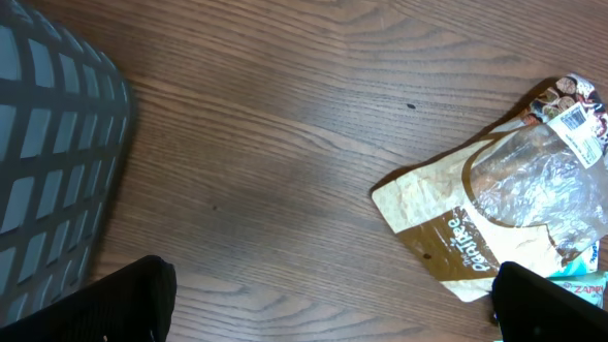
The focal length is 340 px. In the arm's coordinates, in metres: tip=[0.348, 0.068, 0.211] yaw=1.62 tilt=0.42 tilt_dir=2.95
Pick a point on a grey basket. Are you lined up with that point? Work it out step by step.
Grey basket: at (67, 111)
Where the gripper would land: (306, 181)
Gap right in the picture ≈ -0.137 m
Gap up in the picture ≈ 0.053 m
Picture right, in the arm's axes = (cos(yaw), sin(yaw)) = (cos(1.62), sin(1.62)) = (-0.049, 0.999)
Picture up, in the arm's axes = (-sin(yaw), cos(yaw)) = (-0.999, -0.049)
Move = gap right × picture right + gap up × picture up = -0.137 × (-0.049, 0.999) + 0.053 × (-0.999, -0.049) = (-0.046, -0.139) m
Goal = tip + move = (0.348, 0.068) + (-0.046, -0.139) = (0.302, -0.071) m
Distance to move = √((-0.046)² + (-0.139)²) = 0.146 m
Lined up (within 0.02 m)? 0.146 ≥ 0.02, so no
